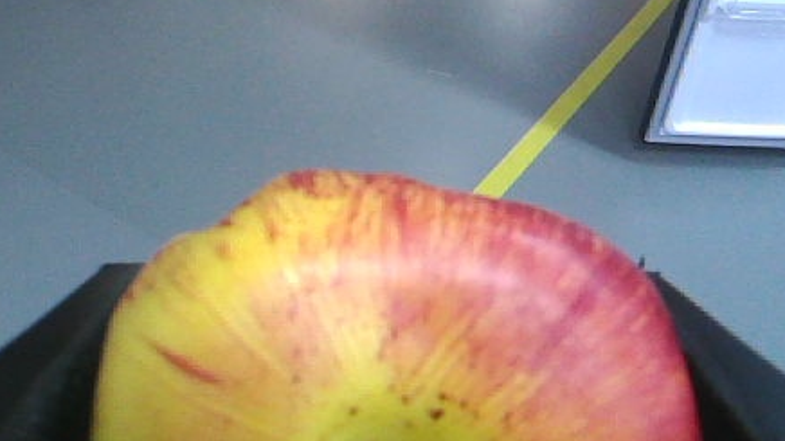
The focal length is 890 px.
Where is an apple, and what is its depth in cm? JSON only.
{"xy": [380, 371], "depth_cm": 8.5}
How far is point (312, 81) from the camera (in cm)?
208.6
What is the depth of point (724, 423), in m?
0.084
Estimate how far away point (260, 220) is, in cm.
9.3
